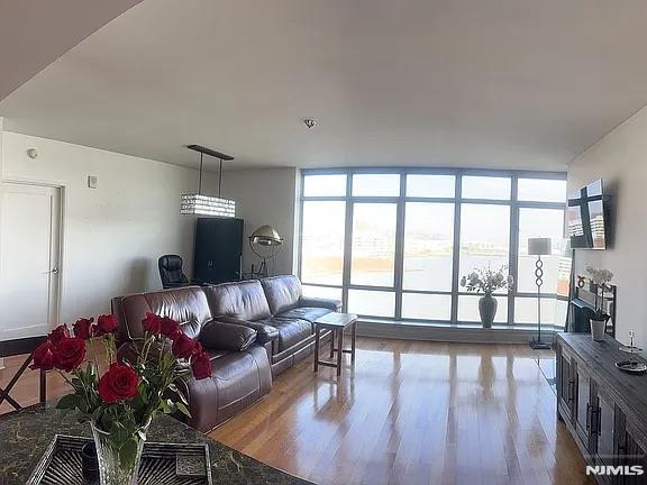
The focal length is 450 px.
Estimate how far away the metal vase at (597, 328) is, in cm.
352.7
